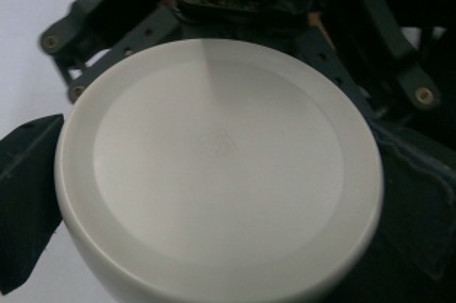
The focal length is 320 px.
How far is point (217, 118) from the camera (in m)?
0.080
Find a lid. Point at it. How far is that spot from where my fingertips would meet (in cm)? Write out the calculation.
Where the fingertips would meet: at (205, 147), depth ≈ 10.8 cm
Lid: at (218, 173), depth ≈ 7.3 cm
Forward = object depth - fingertip depth = 7.3 - 10.8 = -3.5 cm
Right of the fingertips ≈ 0.1 cm
Down from the fingertips ≈ 0.7 cm
Total distance = √(forward² + right² + down²) = √((-3.5)² + 0.1² + 0.7²) = 3.6 cm
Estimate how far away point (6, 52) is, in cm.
31.7
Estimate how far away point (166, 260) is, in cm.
6.3
